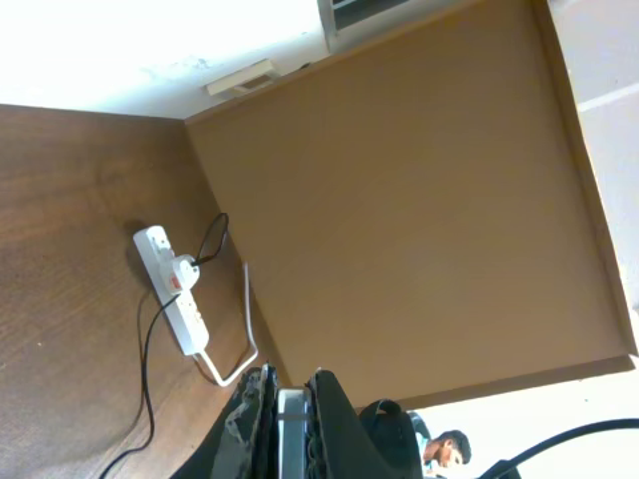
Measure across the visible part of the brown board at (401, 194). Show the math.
True size ≈ 81.6 cm
Opposite edges: (363, 47), (453, 390)
Size in the image = √((453 - 363)² + (390 - 47)²) = 355 px
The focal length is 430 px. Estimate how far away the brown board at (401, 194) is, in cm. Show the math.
Distance from the camera = focal length · true size / size in the image = 430 · 81.6 / 355 = 98.8 cm
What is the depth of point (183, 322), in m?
0.656
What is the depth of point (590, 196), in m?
0.881
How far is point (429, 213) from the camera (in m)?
0.959
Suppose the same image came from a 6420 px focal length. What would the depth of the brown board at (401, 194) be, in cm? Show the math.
Distance from the camera = focal length · true size / size in the image = 6420 · 81.6 / 355 = 1475.7 cm
